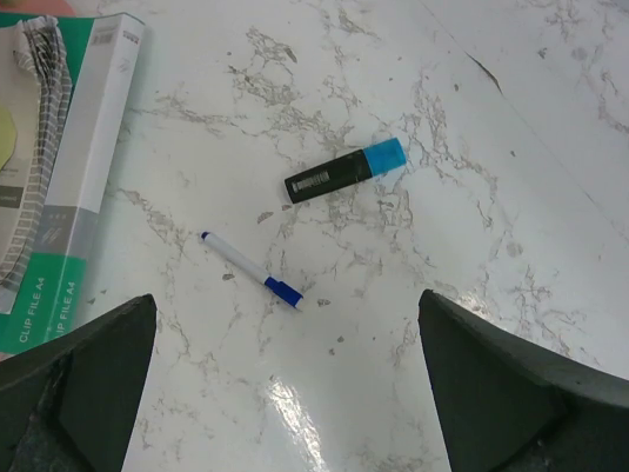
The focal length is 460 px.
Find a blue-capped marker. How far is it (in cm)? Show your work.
Position in the image: (375, 160)
Opposite edges: (287, 191), (402, 150)
Size in the image = sqrt((402 - 287)^2 + (191 - 150)^2) = 122 px
True size: about 10.5 cm
Depth = focal length * true size / size in the image = 460 * 10.5 / 122 = 39.6 cm
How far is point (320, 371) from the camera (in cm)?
37.8
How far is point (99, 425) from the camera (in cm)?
10.6
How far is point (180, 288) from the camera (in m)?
0.41
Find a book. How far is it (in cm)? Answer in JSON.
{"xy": [101, 44], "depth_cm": 42.3}
